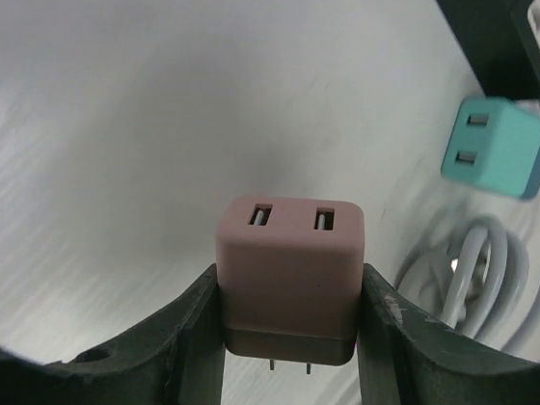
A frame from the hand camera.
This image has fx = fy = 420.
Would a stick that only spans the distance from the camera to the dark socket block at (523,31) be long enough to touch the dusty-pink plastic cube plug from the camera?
yes
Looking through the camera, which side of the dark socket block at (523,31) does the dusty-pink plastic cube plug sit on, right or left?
left
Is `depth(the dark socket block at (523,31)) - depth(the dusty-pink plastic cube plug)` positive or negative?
positive
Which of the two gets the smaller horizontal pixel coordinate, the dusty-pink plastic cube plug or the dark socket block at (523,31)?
the dusty-pink plastic cube plug
